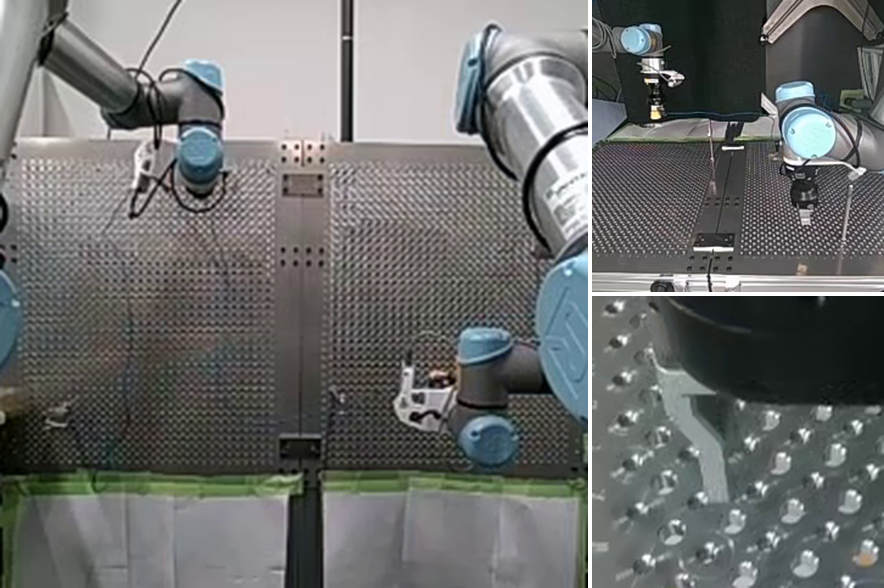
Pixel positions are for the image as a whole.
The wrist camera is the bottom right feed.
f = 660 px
Is the point at x=804, y=527 further away from the camera than the point at x=623, y=390? Yes or no? No.
Find the distance between the point at x=669, y=486 and the camera. 23.0 cm.
In this picture, how far from the camera is the point at x=660, y=571? The depth is 21.2 cm.
At what distance from the camera does the point at x=780, y=580 appear? It's roughly 20.8 cm from the lens.
distance from camera to the point at x=826, y=501? The depth is 22.4 cm.
What's the camera's distance to the point at x=787, y=488? I'd say 22.8 cm.
How far is the point at x=787, y=488 away from the point at x=623, y=390? My estimate is 7.5 cm.
